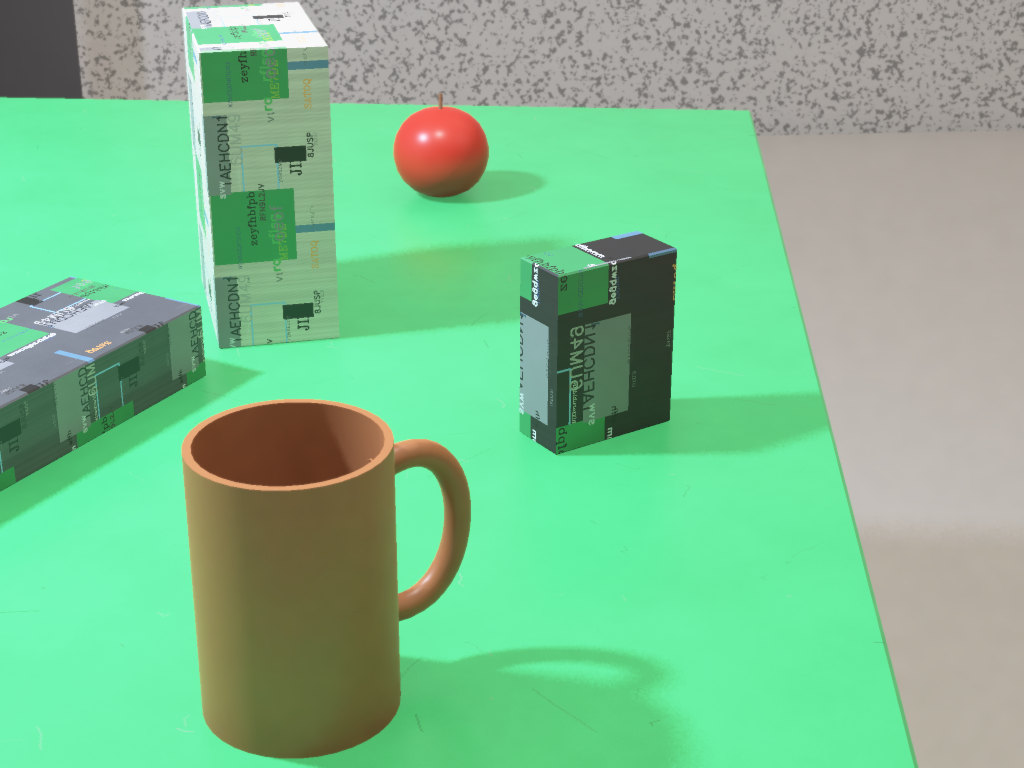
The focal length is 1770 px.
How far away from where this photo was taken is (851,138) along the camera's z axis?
3650mm

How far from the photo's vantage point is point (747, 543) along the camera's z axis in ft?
2.392

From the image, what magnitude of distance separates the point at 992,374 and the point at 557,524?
1919 millimetres

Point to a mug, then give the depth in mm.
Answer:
[306,571], 565 mm

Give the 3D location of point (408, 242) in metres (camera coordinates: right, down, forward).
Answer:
(-0.062, -0.085, 1.068)

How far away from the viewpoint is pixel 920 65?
3635mm

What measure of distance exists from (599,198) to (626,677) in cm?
55.8

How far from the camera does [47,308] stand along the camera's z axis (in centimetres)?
86.3

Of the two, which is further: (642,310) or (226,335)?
(226,335)

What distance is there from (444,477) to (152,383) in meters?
0.270

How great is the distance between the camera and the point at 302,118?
878mm

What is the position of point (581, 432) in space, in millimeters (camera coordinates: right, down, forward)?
(32, 22, 807)

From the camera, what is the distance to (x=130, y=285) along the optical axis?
3.282 ft

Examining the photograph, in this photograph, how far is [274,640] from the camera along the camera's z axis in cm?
57.4

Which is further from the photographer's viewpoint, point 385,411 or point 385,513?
point 385,411

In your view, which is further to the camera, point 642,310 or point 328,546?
point 642,310

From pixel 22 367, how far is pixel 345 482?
29.3 cm

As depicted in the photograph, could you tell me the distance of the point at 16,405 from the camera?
0.766 m
